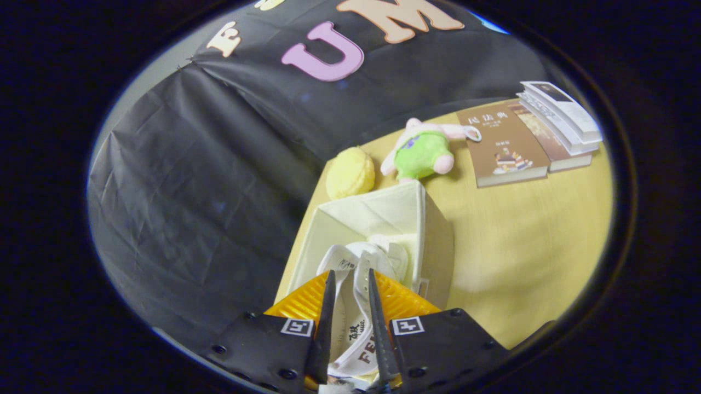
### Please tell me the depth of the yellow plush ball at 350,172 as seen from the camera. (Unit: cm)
approximately 49.0 centimeters

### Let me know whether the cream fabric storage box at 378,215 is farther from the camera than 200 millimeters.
yes

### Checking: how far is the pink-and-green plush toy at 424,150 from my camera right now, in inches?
approximately 12.4 inches

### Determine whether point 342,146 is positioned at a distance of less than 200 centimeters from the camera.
yes

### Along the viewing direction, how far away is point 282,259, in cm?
approximately 74.7 centimeters

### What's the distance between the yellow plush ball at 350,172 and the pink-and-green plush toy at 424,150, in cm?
approximately 22.8 centimeters

